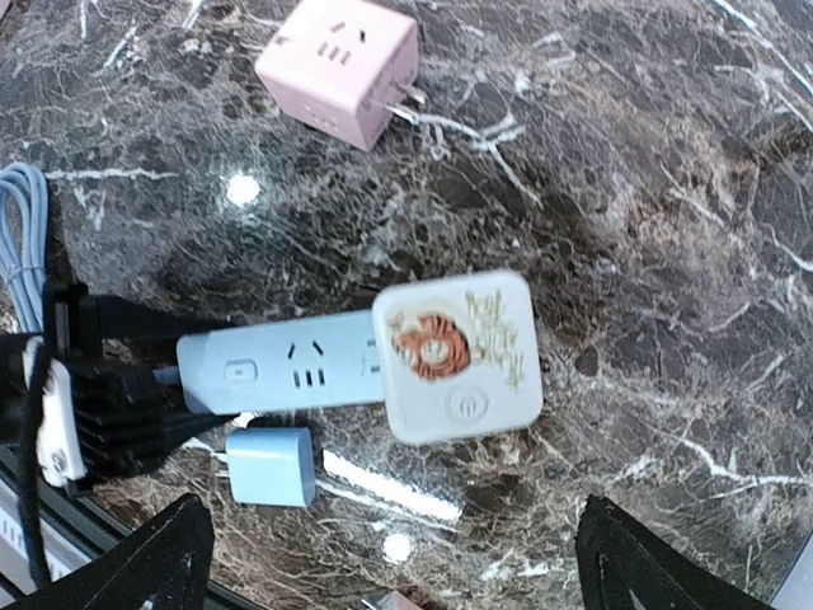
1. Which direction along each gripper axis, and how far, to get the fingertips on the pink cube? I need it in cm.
left by 2.5, up by 11.0 and forward by 14.6
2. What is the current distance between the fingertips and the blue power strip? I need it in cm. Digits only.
12.8
